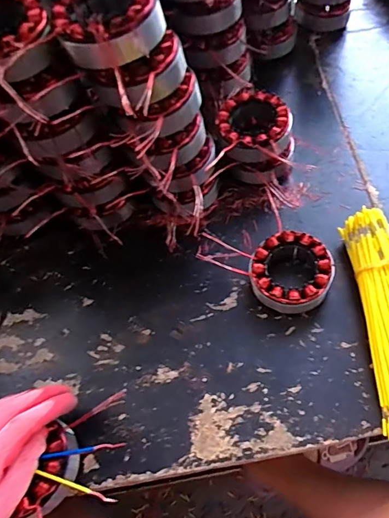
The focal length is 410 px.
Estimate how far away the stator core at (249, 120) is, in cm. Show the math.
Endpoints: (215, 124), (292, 124)
True span ≈ 9.3 cm
Apparent span = 292 − 215 = 77 px
Distance from the camera = focal length × true span ÷ apparent span = 410 × 9.3 ÷ 77 = 49.5 cm
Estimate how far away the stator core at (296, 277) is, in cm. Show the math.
Endpoints: (247, 272), (335, 272)
True span ≈ 9.6 cm
Apparent span = 335 − 247 = 88 px
Distance from the camera = focal length × true span ÷ apparent span = 410 × 9.6 ÷ 88 = 44.7 cm
